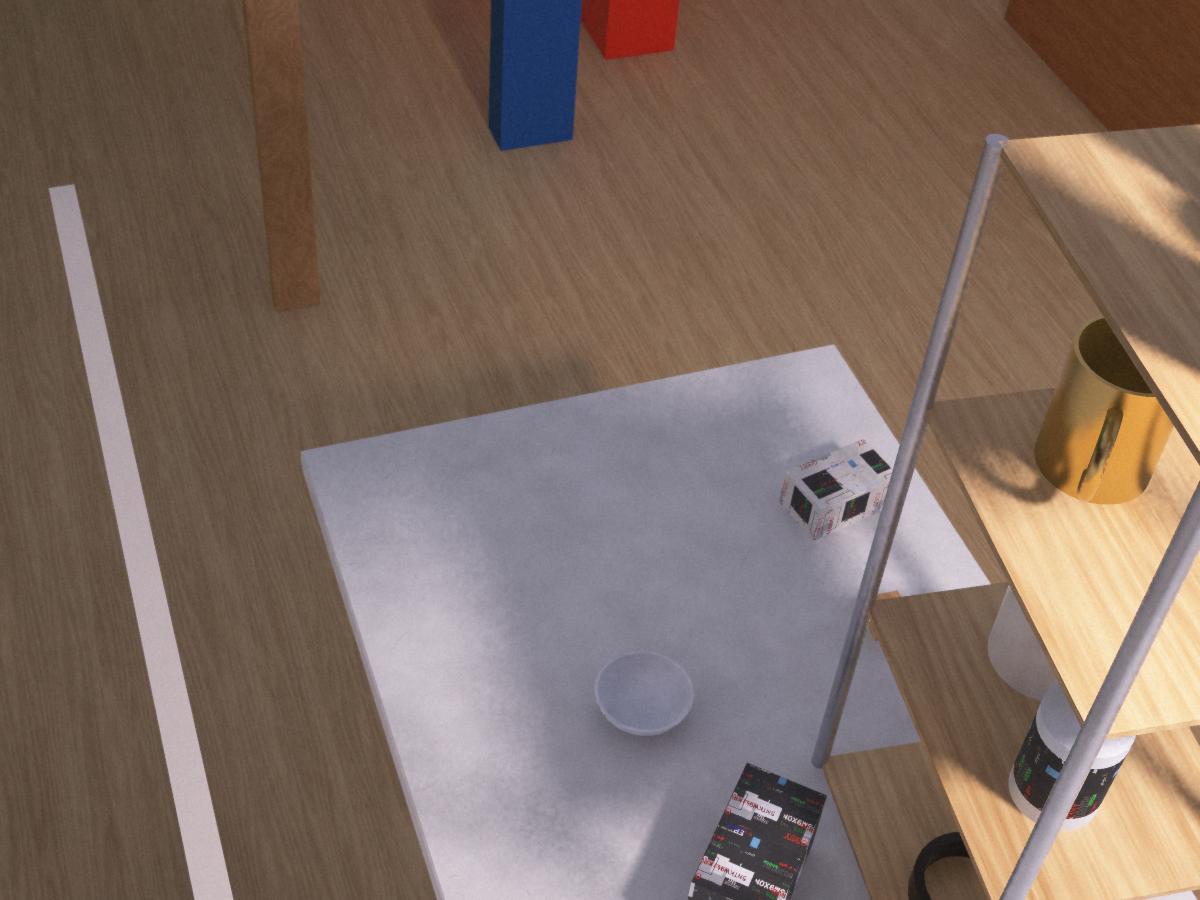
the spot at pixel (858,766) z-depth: 1.4 m.
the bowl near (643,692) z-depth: 1.4 m.
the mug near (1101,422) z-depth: 1.0 m.
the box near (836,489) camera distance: 1.6 m.
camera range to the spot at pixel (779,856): 1.2 m.
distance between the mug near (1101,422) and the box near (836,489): 0.6 m.
